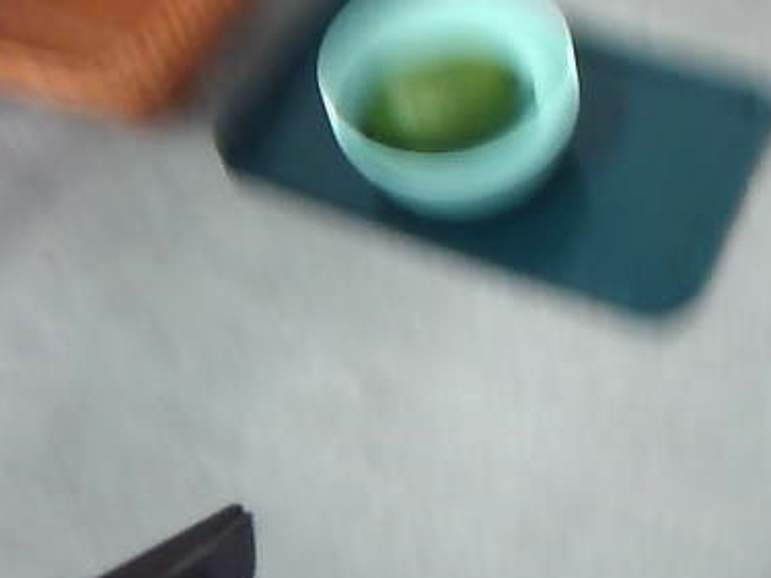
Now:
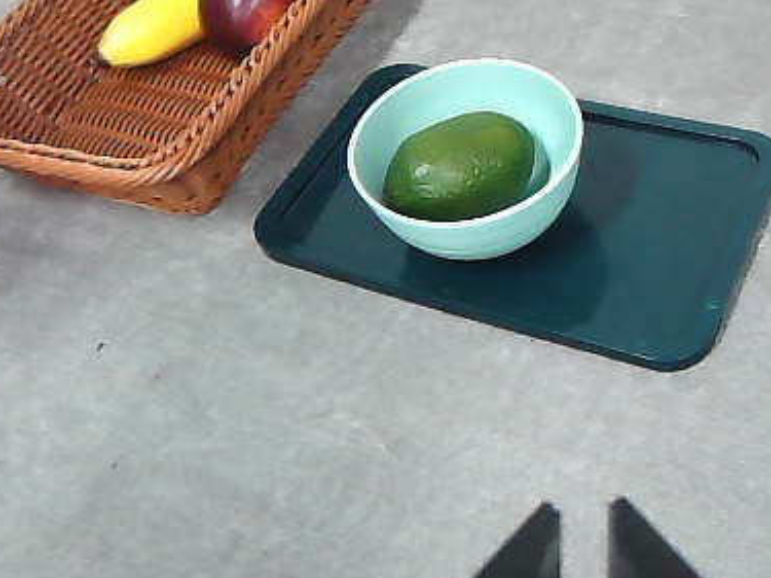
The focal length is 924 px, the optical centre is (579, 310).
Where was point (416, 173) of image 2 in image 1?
[395, 99]
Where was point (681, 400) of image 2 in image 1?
[663, 352]
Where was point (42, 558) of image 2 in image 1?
[3, 490]
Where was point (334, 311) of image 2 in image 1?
[303, 237]
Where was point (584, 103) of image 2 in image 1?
[574, 25]
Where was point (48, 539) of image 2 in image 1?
[8, 470]
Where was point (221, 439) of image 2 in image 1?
[187, 370]
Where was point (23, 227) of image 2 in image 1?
out of view
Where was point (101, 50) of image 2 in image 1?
out of view
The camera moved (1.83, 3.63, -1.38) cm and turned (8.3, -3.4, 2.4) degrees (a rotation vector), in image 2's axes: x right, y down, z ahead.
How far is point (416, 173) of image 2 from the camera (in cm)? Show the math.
In image 1: (395, 99)
Lens distortion: small
With the camera's turn undone = (395, 99) rotated by (-8.3, 3.4, -2.4) degrees = (449, 244)
Shift in y = 244 - 173 = 71 px
Pixels from centre = 244 - 310 = -66 px
Depth = (focal length · move down - pixels from centre · move ahead) / shift = (924 · 3.63 - (-66) · (-1.38)) / 71 = (3354.12 - 91.08) / 71 = 3263.04 / 71 = 46.0 cm
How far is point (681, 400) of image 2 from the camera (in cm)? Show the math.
In image 1: (663, 352)
Lens distortion: small
With the camera's turn undone = (663, 352) rotated by (-8.3, 3.4, -2.4) degrees = (725, 484)
Shift in y = 484 - 400 = 84 px
Pixels from centre = 484 - 310 = 174 px
Depth = (focal length · move down - pixels from centre · move ahead) / shift = (924 · 3.63 - 174 · (-1.38)) / 84 = (3354.12 - (-240.12)) / 84 = 3594.24 / 84 = 42.8 cm
